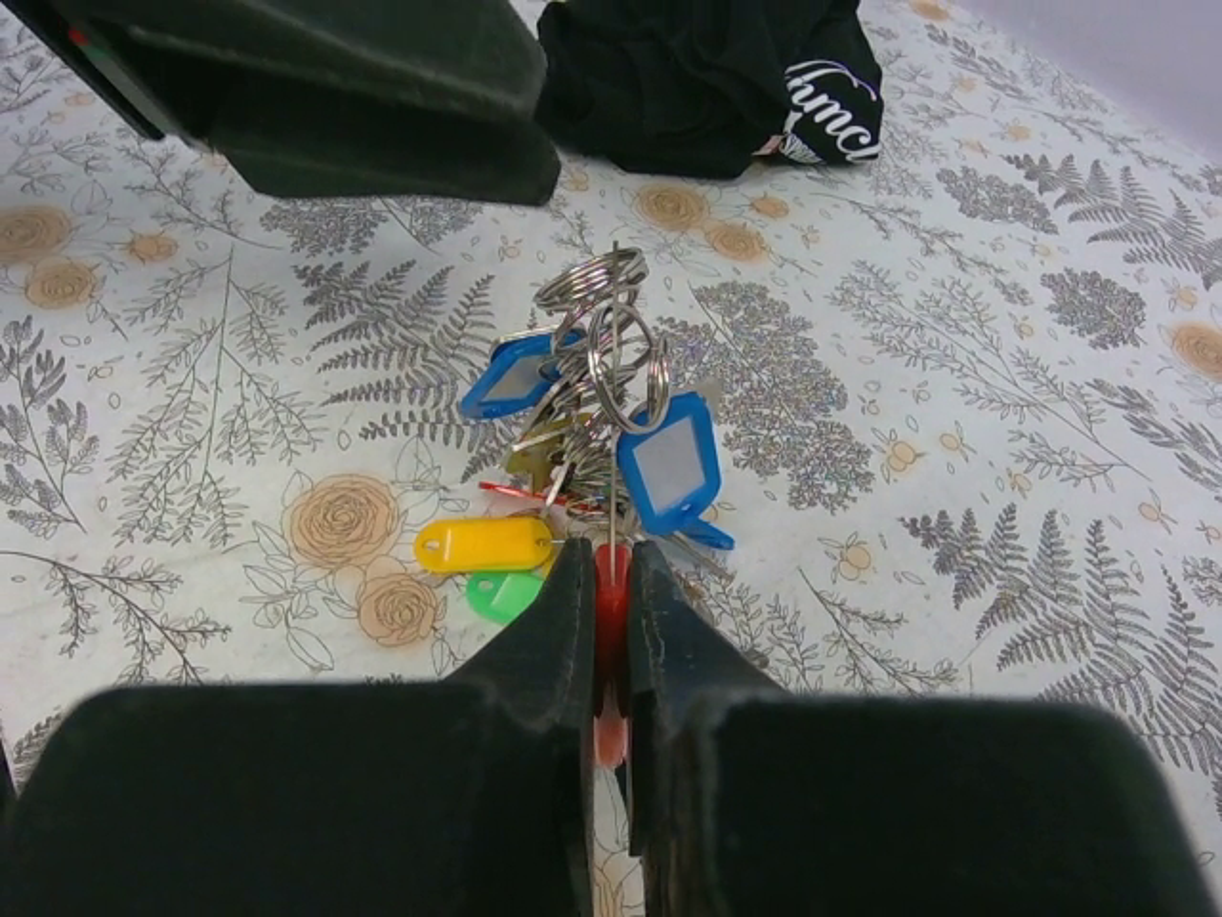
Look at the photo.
1. In a pixel editor, which arrow, right or left, would you hold to drag a marker placed on the yellow tag at pixel (451, 545) over to the blue tag at pixel (673, 472)?
right
2. If the yellow tag at pixel (451, 545) slid into the blue tag at pixel (673, 472), which way would the blue tag at pixel (673, 472) get knocked from the camera's view, left or right?
right
